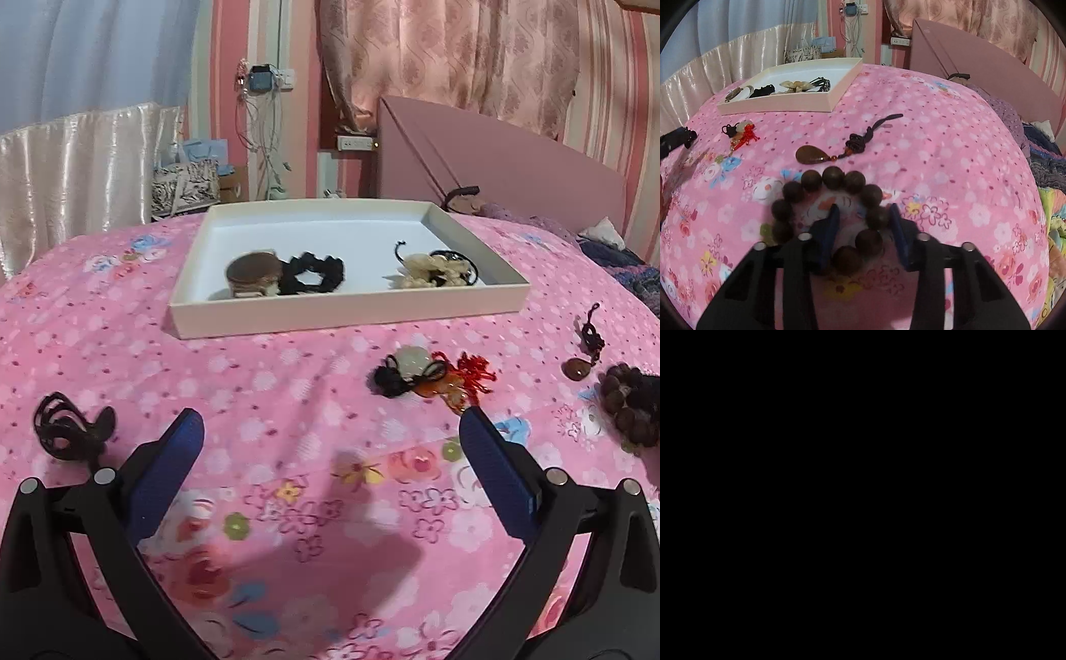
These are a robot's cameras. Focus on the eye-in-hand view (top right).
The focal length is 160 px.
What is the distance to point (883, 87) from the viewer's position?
0.266 m

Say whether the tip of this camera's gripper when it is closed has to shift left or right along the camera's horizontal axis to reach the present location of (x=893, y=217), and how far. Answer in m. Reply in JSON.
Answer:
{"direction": "right", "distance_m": 0.019}

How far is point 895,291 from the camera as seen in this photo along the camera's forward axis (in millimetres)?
77

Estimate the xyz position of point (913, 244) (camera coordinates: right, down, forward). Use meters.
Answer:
(0.026, 0.041, 0.072)

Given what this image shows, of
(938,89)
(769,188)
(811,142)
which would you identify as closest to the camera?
(769,188)

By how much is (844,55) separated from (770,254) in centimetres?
140.4

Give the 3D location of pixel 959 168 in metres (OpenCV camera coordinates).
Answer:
(0.103, 0.002, 0.145)

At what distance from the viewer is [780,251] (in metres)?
0.066

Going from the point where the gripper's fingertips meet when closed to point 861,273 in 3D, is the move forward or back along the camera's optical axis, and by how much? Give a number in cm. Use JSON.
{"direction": "back", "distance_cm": 4.3}

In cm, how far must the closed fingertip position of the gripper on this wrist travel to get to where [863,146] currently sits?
6.3

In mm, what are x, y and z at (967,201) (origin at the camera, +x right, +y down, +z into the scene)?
(98, 32, 120)

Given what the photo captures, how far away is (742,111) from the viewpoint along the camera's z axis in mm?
241

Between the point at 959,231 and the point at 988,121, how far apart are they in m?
0.240

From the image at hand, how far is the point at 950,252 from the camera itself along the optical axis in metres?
0.064

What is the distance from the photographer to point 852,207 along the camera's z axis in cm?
12.2

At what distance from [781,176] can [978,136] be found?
0.263m

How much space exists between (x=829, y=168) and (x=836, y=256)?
2.81 inches

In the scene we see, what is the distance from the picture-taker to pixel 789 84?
23.9 centimetres

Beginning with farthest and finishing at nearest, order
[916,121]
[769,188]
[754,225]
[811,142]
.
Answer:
[916,121] → [811,142] → [769,188] → [754,225]

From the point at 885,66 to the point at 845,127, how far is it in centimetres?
30.0

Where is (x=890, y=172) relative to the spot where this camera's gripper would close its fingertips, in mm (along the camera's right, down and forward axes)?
(25, -32, 16)

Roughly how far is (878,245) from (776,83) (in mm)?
446

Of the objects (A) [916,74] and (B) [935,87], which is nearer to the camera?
(B) [935,87]

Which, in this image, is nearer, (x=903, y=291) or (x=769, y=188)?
(x=903, y=291)

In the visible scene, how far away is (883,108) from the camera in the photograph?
219mm

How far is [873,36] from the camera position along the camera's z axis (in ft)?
2.958

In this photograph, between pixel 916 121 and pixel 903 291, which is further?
pixel 916 121
